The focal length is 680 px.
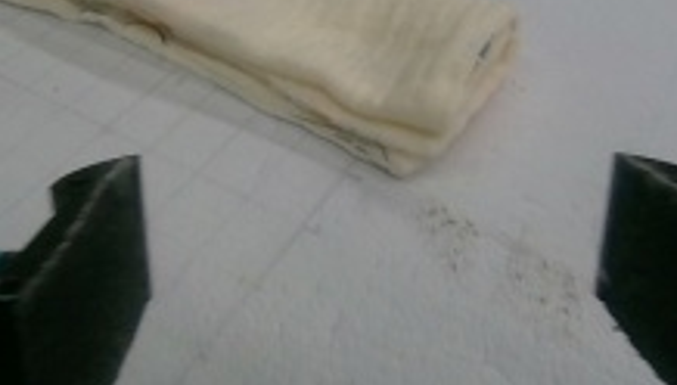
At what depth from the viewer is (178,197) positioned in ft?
0.66

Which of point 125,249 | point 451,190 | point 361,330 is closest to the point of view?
point 125,249

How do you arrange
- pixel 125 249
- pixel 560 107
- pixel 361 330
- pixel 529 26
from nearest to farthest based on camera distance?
pixel 125 249, pixel 361 330, pixel 560 107, pixel 529 26

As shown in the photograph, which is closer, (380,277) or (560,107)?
(380,277)

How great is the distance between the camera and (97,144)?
0.21 metres

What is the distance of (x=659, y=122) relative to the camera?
22.4cm

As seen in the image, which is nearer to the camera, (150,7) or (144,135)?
(144,135)

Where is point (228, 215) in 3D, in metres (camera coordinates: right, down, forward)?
(-0.032, 0.007, 0.196)

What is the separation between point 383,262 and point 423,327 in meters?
0.02

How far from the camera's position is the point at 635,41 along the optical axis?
9.91 inches

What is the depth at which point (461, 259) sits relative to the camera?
18.7 cm

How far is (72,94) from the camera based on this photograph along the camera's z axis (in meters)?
0.23

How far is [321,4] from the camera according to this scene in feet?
0.78

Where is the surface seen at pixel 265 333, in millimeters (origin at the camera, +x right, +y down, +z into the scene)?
(-19, 36, 171)

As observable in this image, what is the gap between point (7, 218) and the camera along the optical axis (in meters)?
0.20

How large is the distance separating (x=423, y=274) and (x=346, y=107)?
5.7cm

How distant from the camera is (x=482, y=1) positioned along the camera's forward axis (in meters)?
0.23

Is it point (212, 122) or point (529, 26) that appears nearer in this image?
point (212, 122)

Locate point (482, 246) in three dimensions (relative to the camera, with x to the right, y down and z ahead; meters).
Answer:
(0.040, 0.015, 0.190)

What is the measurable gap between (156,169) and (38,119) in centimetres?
5.0

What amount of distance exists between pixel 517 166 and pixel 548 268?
38mm

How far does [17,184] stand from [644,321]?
0.18 metres

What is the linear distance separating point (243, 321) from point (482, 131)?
0.10 m
